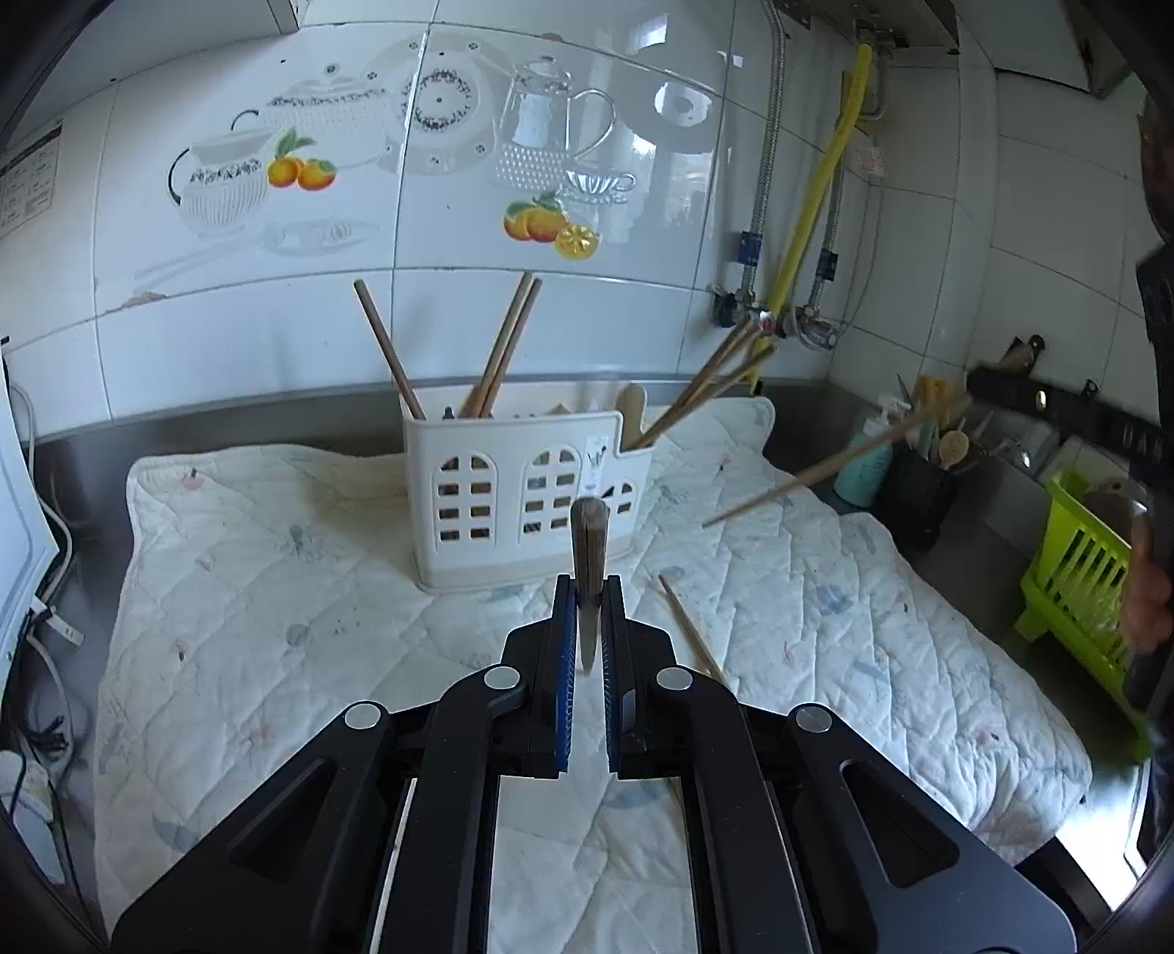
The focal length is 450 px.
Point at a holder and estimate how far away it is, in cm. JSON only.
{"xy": [525, 500], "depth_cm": 31.9}
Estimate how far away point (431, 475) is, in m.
0.282
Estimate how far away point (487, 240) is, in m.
0.373
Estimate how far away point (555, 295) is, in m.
0.431
